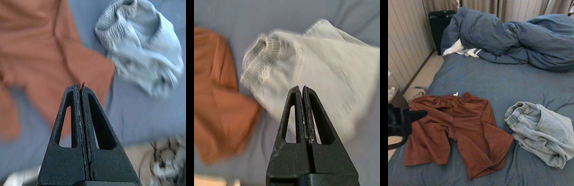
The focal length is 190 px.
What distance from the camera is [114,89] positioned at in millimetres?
610

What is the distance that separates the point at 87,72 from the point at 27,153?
266 millimetres

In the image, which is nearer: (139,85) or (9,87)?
(9,87)

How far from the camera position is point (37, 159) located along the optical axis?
0.460 metres

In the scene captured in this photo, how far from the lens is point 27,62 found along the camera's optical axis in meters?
0.450

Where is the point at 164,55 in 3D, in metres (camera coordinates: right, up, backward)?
(0.218, 0.115, -0.633)

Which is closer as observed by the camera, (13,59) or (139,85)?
(13,59)

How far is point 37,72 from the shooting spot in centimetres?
44.2

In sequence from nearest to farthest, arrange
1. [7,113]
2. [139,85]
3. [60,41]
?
[7,113], [60,41], [139,85]

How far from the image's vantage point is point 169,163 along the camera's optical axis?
1.403 m

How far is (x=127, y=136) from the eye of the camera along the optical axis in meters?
0.602

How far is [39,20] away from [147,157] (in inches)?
45.45

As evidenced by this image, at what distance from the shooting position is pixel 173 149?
1.446 metres

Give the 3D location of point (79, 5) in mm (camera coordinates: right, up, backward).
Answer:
(-45, 280, -610)

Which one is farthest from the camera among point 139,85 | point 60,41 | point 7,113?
point 139,85

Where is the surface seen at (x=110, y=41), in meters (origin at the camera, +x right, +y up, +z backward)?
(0.047, 0.148, -0.562)

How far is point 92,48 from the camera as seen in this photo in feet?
1.935

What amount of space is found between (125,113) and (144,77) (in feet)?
0.427

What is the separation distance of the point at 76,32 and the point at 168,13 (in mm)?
490

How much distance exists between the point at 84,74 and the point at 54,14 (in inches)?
7.25

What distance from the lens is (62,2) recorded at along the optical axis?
0.526 m

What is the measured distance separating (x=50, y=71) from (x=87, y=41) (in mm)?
175

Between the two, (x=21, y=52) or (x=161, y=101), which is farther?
(x=161, y=101)
